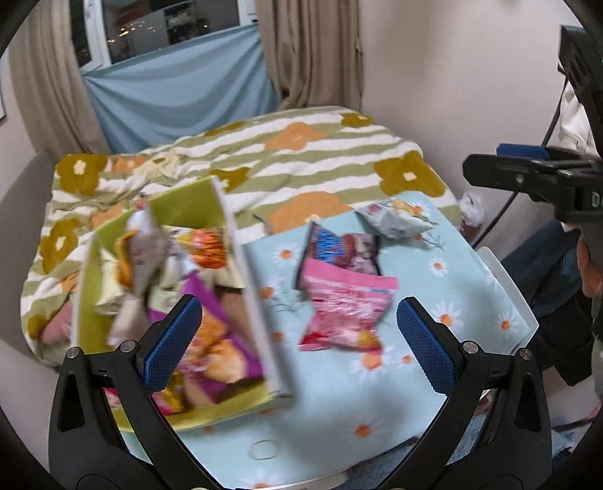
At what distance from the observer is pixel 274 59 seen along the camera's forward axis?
105.8 centimetres

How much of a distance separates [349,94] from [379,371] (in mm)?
1532

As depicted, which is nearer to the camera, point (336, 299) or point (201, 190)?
point (336, 299)

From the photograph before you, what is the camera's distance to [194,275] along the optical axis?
0.715 ft

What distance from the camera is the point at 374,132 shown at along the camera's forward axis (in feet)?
3.25

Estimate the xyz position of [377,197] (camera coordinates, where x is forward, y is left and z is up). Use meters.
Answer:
(0.723, -0.252, 0.107)

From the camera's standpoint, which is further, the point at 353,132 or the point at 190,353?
the point at 353,132

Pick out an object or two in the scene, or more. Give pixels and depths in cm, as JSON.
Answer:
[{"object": "light-blue daisy cloth", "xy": [433, 302], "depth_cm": 30.4}, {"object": "green box", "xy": [241, 264], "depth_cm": 22.2}]

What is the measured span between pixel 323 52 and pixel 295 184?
37.84 inches

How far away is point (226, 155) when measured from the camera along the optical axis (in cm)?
94.5

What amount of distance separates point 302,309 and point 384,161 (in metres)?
0.72

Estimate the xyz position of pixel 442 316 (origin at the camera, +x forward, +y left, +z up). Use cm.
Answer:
(28.6, -21.6, -13.1)

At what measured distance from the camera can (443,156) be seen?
91.4 centimetres

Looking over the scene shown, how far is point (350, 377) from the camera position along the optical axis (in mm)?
248

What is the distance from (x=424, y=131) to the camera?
38.14 inches

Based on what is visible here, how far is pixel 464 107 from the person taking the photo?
0.68 meters

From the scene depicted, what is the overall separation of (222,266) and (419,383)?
31.6cm

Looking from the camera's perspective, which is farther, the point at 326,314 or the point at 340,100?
the point at 340,100
